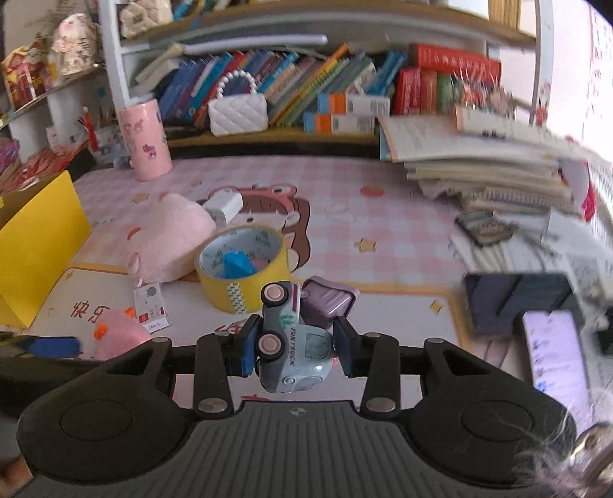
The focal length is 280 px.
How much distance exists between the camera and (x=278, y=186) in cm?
45.9

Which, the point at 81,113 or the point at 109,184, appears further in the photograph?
the point at 81,113

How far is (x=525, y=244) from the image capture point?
0.295m

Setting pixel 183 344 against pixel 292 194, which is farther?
pixel 292 194

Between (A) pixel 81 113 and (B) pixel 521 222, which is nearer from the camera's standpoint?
(B) pixel 521 222

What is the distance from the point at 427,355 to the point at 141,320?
0.248 meters

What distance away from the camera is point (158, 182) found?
1.704 ft

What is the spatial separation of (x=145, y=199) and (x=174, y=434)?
20.08 inches

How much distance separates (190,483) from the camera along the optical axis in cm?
3.4

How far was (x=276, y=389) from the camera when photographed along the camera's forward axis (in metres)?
0.116

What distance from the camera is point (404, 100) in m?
0.520

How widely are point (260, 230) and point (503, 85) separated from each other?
65.0 centimetres

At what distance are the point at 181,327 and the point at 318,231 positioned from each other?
0.653ft

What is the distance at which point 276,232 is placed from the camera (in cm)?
28.5

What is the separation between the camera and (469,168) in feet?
1.095

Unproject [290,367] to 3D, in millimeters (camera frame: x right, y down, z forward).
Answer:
(-2, 48, 115)

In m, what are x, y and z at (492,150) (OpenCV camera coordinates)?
(0.269, -0.141, 0.305)
